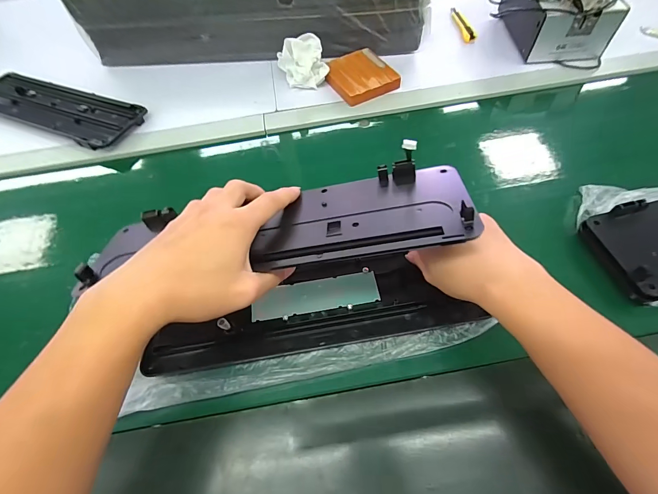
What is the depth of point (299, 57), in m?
0.531
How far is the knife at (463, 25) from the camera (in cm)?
66.7
